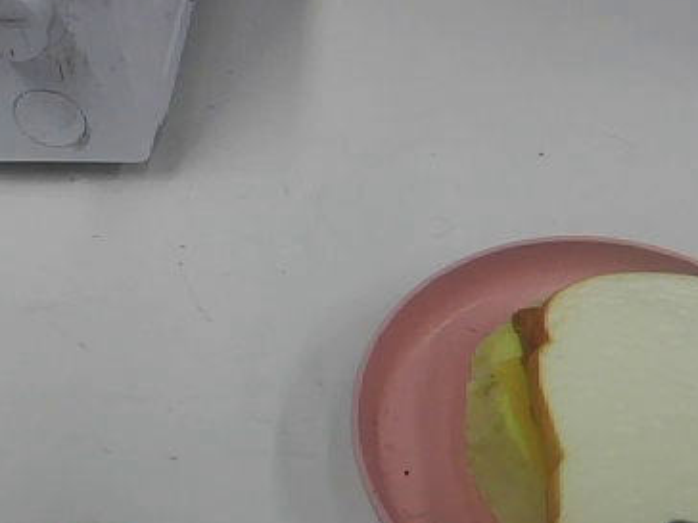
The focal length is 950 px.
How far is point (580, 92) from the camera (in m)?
0.59
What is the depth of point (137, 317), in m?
0.47
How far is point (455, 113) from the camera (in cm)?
57.5
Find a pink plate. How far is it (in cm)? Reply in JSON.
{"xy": [432, 508], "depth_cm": 39.3}
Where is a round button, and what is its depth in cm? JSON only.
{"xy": [48, 115], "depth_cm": 49.4}
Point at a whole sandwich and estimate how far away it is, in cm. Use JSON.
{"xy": [637, 407], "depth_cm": 36.2}
